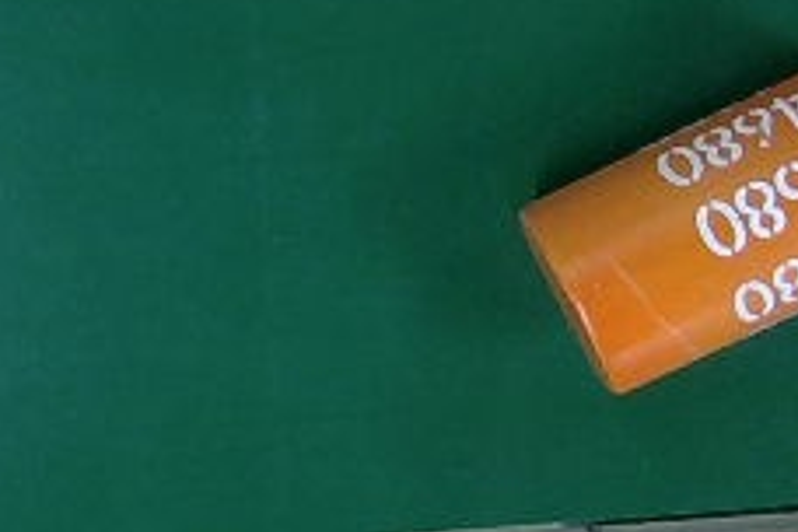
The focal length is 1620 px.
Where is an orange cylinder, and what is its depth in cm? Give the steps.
Position in the image: (775, 204)
Edges: (699, 124), (790, 317)
Span in the image = √((790 - 699)² + (317 - 124)²) = 213 px
True span ≈ 4.7 cm
Depth = focal length · true span / span in the image = 1620 · 4.7 / 213 = 35.7 cm
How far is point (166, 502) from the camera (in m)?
0.39
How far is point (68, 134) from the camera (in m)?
0.37
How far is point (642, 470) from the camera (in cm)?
39.2
